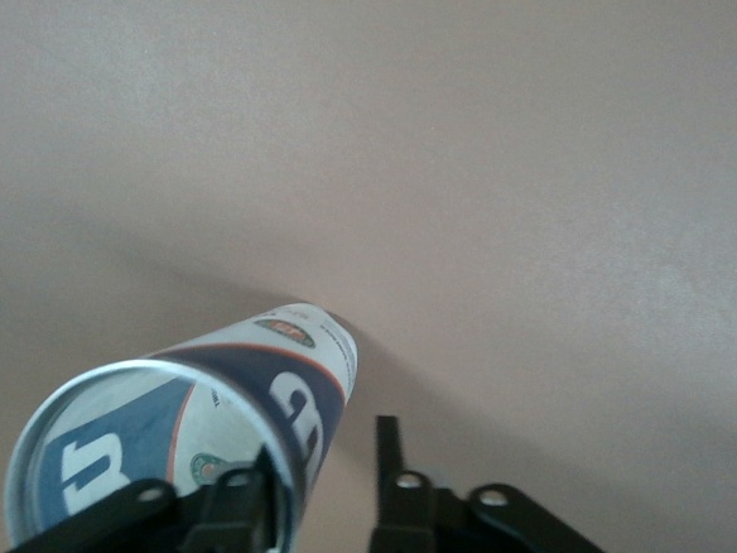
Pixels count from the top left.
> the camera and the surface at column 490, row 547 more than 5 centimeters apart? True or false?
true
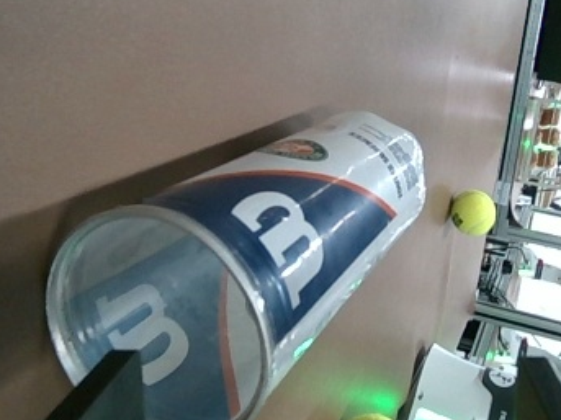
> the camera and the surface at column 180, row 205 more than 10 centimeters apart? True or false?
true
